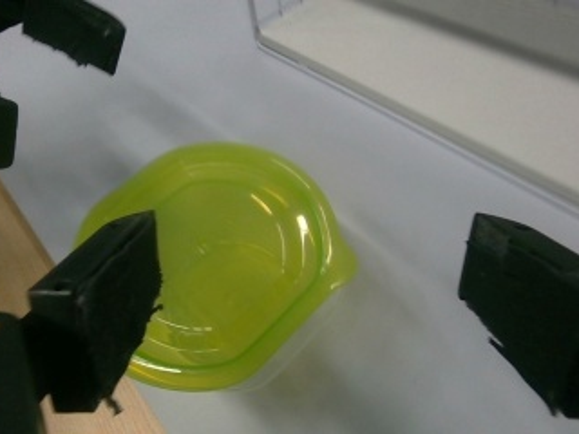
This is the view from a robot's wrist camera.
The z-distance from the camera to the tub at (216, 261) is 15 cm.
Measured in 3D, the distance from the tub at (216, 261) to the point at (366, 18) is 25 cm.
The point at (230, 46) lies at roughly 33 cm from the camera.
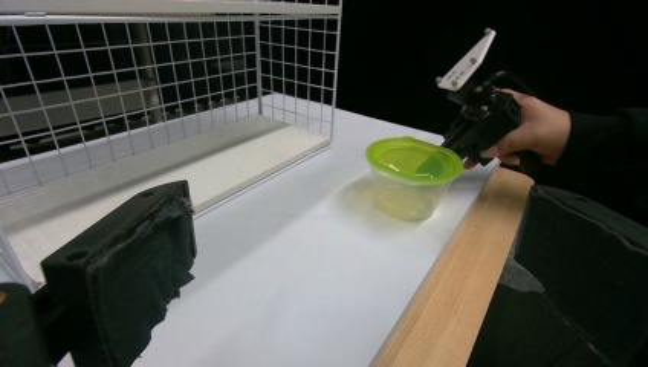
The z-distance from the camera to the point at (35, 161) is 40 cm.
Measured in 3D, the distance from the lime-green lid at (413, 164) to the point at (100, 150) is 41 cm.
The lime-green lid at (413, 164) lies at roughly 39 cm from the camera.
